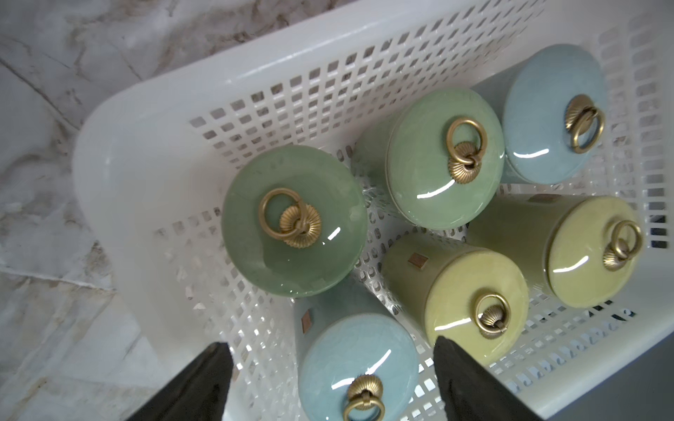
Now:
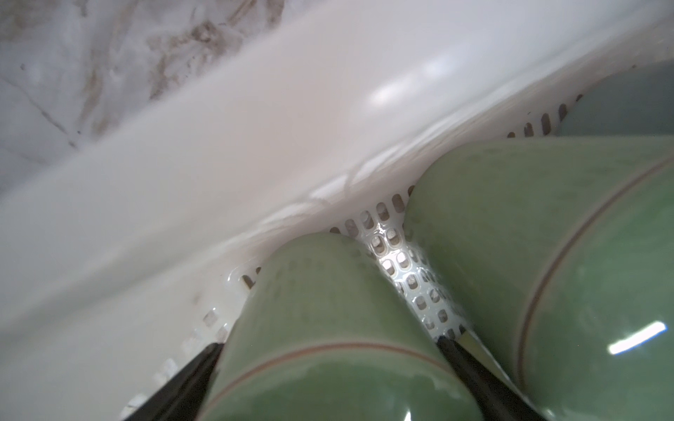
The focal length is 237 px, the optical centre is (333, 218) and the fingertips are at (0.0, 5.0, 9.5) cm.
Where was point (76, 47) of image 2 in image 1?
[161, 32]
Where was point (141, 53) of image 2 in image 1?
[201, 42]
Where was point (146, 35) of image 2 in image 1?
[206, 33]
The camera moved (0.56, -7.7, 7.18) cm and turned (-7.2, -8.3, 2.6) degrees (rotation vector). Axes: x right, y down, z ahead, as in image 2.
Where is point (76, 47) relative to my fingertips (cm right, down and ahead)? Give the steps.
Match in image 1: (161, 32)
Lens distortion: small
Corrected for the turn = (161, 32) rotated by (7.2, 8.3, -2.6) degrees = (185, 8)
Shift in x = 185 - 76 = 109 px
Pixels from centre = 185 - 333 = -148 px
Depth = (focal length * move right - pixels from centre * move ahead) / shift = (237 * 0.56 - (-148) * 7.18) / 109 = (132.72 - (-1062.64)) / 109 = 1195.36 / 109 = 11.0 cm
Right of the camera: about -11.9 cm
Down from the camera: about -7.5 cm
From the fingertips = (right, down, depth) - fingertips = (-11.9, -7.5, 11.0) - (0.0, 5.0, 9.5) = (-11.9, -12.5, 1.5) cm
Would closing now pinch that exact spot? no
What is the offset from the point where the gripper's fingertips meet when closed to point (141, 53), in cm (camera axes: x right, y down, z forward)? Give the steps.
Match in image 1: (201, 42)
Lens distortion: small
Corrected for the turn = (201, 42) rotated by (7.2, 8.3, -2.6) degrees = (223, 12)
Shift in x = 223 - 141 = 82 px
Pixels from centre = 223 - 333 = -110 px
Depth = (focal length * move right - pixels from centre * move ahead) / shift = (237 * 0.56 - (-110) * 7.18) / 82 = (132.72 - (-789.8)) / 82 = 922.52 / 82 = 11.3 cm
Right of the camera: about -9.1 cm
Down from the camera: about -7.4 cm
From the fingertips = (right, down, depth) - fingertips = (-9.1, -7.4, 11.3) - (0.0, 5.0, 9.5) = (-9.1, -12.4, 1.8) cm
Would closing now pinch that exact spot? no
